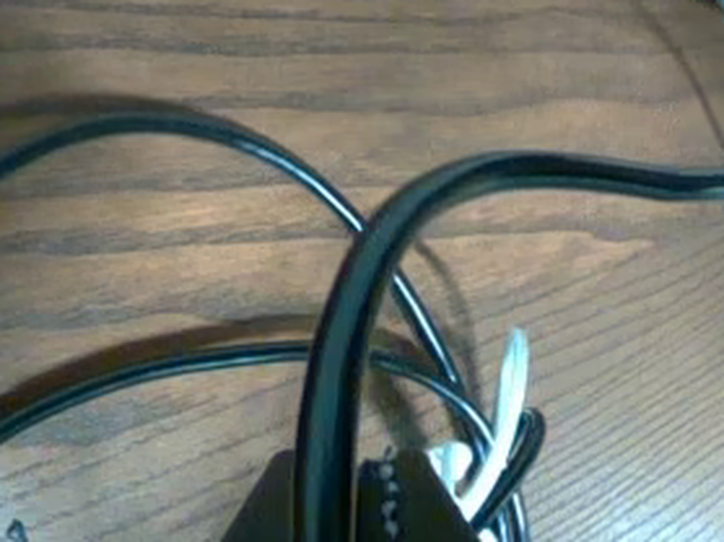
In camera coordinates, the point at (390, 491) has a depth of 9 cm.
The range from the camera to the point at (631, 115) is 28 cm.
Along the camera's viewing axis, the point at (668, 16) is 29 cm out.
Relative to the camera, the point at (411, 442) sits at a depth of 21 cm.
